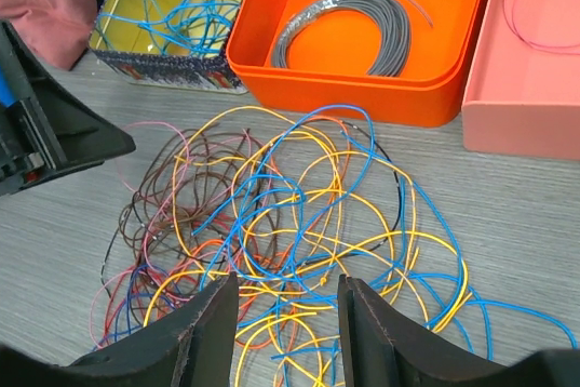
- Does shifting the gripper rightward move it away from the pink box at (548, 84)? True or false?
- False.
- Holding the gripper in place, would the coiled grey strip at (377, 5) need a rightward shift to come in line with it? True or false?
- False.
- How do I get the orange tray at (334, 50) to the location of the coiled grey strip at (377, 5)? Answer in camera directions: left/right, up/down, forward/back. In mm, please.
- Right: 37 mm, up: 35 mm, back: 9 mm.
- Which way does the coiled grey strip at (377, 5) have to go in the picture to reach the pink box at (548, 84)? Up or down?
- Down.
